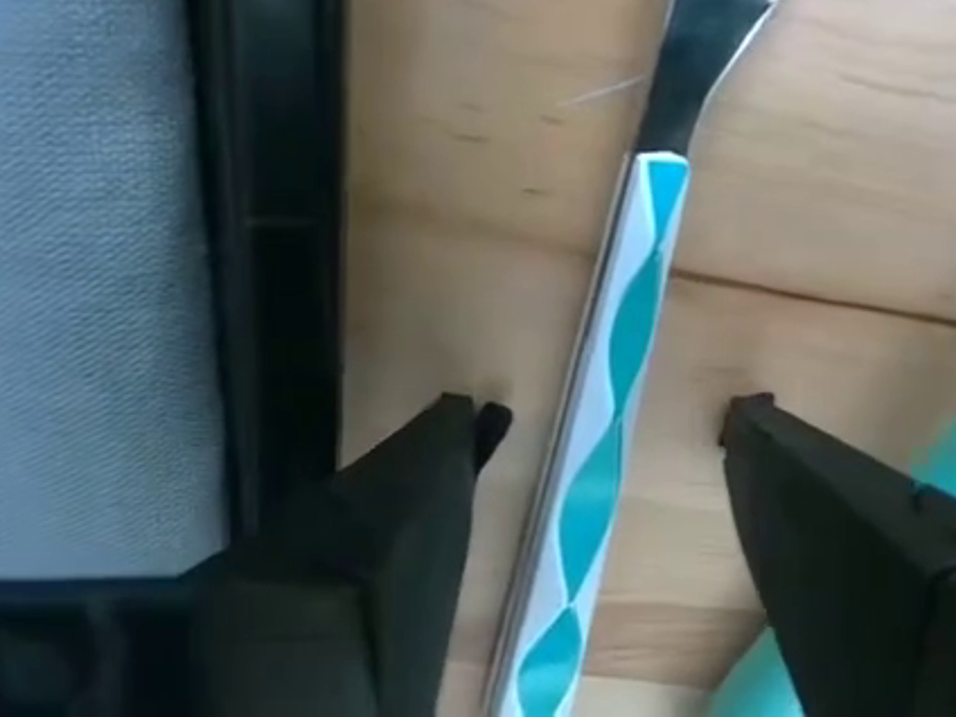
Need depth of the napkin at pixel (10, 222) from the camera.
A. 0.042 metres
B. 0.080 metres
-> B
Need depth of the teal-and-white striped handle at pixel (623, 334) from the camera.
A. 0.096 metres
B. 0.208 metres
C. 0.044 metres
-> A
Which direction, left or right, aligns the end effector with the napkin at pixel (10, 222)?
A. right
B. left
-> B
